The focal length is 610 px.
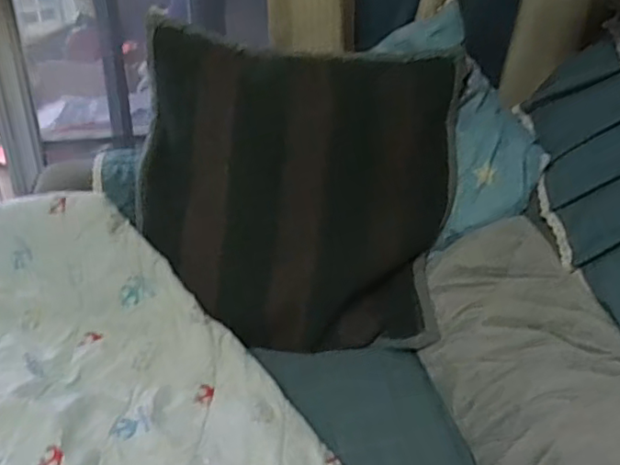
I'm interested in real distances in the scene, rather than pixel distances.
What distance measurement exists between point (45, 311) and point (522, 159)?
67.5cm

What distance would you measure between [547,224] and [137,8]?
0.919 meters

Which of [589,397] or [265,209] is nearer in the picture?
[589,397]

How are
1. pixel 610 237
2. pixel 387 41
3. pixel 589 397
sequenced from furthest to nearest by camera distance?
pixel 387 41
pixel 610 237
pixel 589 397

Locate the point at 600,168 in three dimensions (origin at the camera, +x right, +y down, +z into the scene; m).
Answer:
(0.364, -0.080, 0.772)

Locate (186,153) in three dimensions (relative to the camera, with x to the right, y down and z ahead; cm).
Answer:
(-16.3, -10.4, 80.0)

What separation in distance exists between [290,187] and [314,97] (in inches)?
4.63

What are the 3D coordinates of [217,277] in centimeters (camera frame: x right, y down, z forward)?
(-12.0, 5.9, 78.1)

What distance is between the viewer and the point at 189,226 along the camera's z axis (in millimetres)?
787

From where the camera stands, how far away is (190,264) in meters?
0.781

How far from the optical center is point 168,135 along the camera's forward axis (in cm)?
81.0

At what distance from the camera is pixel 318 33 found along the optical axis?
2.923 feet

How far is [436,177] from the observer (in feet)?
2.806

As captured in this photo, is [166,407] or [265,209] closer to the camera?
[166,407]

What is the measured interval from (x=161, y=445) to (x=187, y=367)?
0.103 meters

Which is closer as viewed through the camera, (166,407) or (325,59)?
(166,407)

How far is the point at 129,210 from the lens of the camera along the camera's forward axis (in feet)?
2.763

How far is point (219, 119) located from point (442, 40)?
335mm

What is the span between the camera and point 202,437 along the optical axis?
66.1 cm

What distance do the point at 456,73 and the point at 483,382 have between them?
42.3cm

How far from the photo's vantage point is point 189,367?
72.6cm

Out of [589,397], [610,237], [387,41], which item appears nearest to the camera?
[589,397]

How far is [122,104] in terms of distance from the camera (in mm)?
1174
